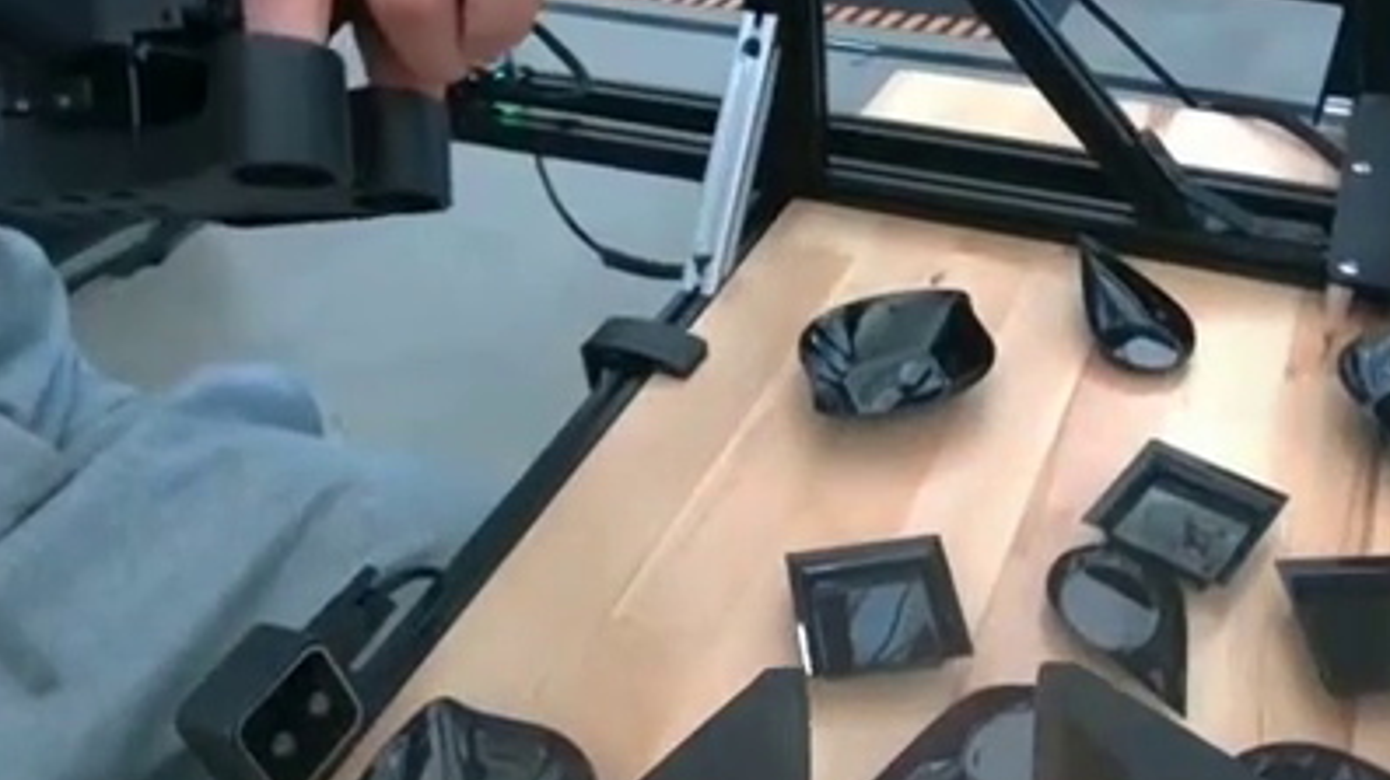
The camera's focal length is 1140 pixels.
I'm about to grab the square mini plate seen at (877, 592). How wide is it in mm?
62
